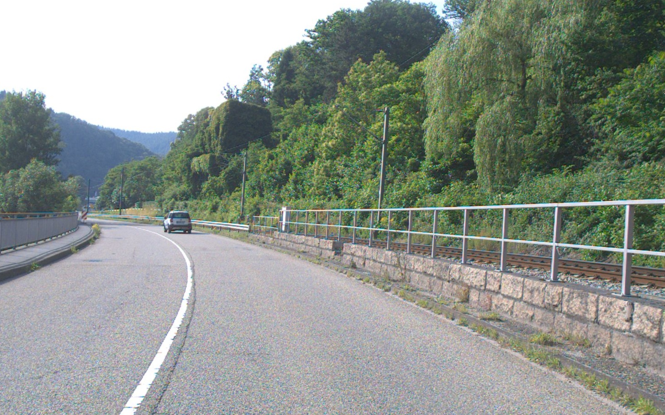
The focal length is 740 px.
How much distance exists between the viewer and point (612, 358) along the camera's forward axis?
26.1 ft

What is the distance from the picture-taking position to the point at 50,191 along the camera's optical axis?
7053 cm

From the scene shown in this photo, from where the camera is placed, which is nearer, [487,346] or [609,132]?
[487,346]

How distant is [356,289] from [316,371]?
852 cm

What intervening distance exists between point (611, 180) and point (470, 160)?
13.4 meters

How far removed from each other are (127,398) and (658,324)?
203 inches

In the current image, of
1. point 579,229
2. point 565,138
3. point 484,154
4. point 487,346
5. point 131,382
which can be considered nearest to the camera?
point 131,382

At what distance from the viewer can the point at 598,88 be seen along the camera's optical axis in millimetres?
31484

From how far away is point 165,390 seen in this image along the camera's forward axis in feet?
21.7

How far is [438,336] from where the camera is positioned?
32.3 feet

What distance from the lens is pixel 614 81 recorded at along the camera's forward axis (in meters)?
31.3

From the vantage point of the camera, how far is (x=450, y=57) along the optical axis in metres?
37.4

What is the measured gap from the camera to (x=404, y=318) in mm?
11443

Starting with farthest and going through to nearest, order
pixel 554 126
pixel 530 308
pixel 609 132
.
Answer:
pixel 554 126 → pixel 609 132 → pixel 530 308

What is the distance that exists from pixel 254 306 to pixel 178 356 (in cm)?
484

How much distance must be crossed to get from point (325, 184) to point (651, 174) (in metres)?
43.8

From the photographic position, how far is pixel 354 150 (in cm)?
6102

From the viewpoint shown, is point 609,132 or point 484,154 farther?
point 484,154

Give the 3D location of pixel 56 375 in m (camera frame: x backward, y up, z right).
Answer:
(-7.03, -1.55, -2.67)

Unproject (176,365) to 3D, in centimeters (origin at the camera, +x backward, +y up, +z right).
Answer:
(-763, -157, -163)

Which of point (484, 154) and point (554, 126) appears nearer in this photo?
point (554, 126)

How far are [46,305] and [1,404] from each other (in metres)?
6.91

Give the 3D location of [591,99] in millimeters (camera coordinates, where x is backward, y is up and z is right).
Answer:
(-33866, 4616, 11618)
